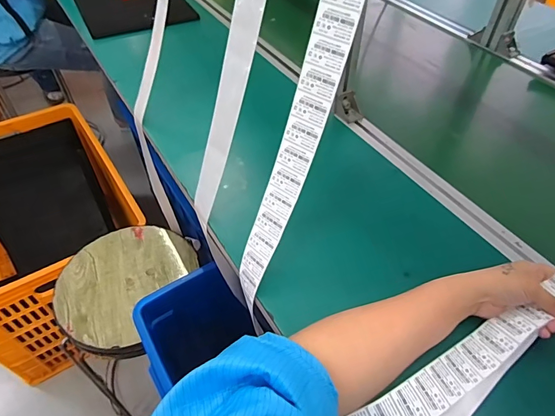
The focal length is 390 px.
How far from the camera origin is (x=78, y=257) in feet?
2.673

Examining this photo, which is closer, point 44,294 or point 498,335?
point 498,335

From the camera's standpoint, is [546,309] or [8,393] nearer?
[546,309]

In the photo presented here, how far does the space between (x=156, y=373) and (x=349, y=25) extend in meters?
0.506

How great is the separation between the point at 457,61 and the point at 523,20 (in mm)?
208

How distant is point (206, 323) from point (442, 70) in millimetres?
834

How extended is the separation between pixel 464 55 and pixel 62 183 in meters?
1.091

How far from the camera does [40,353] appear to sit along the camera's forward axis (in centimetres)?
100.9

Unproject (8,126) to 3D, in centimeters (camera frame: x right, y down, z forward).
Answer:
(-82.7, -24.7, 124.6)

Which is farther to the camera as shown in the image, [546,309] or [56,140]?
[56,140]

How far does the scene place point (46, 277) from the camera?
2.939 ft

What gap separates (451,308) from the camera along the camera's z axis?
398 millimetres

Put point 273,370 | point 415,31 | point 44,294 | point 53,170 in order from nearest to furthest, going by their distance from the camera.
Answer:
point 273,370, point 44,294, point 415,31, point 53,170

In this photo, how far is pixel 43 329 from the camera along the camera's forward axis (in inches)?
38.08

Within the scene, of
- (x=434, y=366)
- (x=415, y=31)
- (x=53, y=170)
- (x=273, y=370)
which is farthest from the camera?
(x=53, y=170)

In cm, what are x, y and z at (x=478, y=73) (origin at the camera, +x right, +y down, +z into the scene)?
(46.5, -30.7, 92.3)

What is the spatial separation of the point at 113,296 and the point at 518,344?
0.677 m

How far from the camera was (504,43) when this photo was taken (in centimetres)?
84.8

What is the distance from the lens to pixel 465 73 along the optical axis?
95.3 cm

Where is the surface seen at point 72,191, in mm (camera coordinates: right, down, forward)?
(-572, -43, 1119)

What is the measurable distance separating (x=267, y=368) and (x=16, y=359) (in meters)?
0.982

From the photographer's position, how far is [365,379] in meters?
0.344

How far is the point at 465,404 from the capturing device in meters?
0.371
